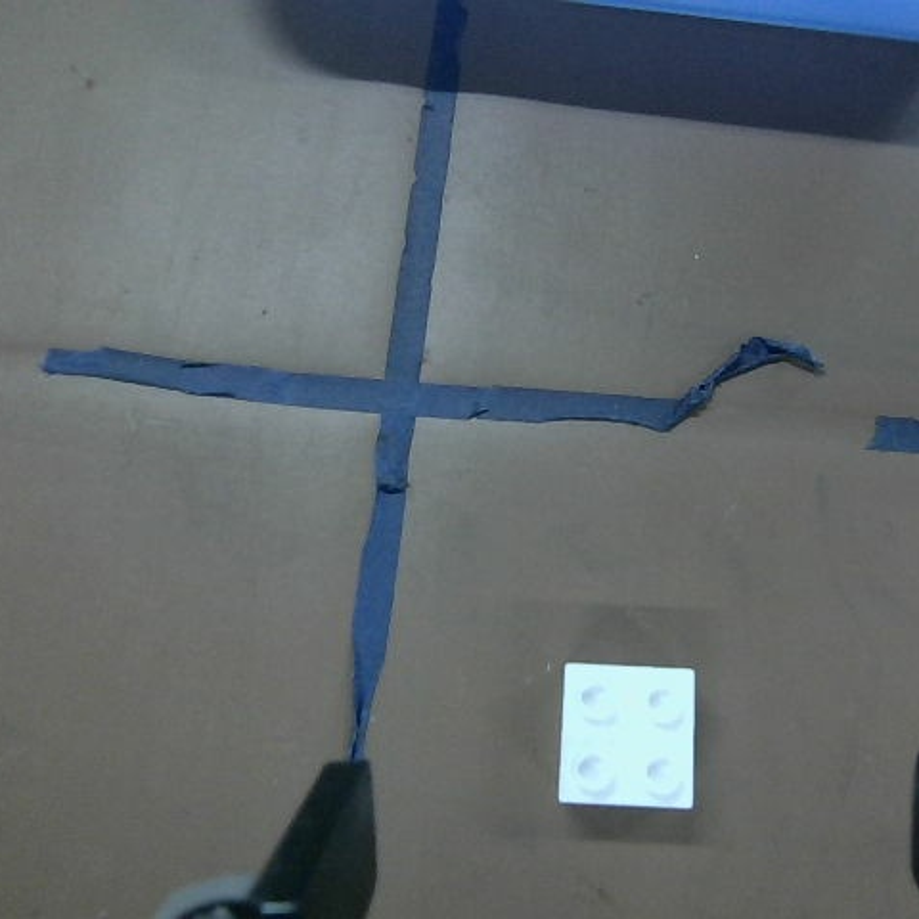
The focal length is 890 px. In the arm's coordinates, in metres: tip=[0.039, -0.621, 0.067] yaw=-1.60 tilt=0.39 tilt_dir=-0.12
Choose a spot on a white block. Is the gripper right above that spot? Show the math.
White block: at (627, 717)
Spot straight below the gripper: (617, 772)
Offset right in the picture: about 0.003 m
Offset up in the picture: about 0.012 m
Picture right, in the arm's axes = (cos(yaw), sin(yaw)) = (cos(-1.60), sin(-1.60)) = (-0.029, -1.000)
Picture up, in the arm's axes = (-sin(yaw), cos(yaw)) = (1.000, -0.029)
Move = offset right * picture right + offset up * picture up = 0.003 * (-0.029, -1.000) + 0.012 * (1.000, -0.029) = (0.012, -0.003) m
New position = tip + move = (0.039, -0.621) + (0.012, -0.003) = (0.051, -0.624) m
Distance to move = sqrt(0.012^2 + (-0.003)^2) = 0.012 m
Lined up (within 0.02 m)? 0.012 < 0.02, so yes
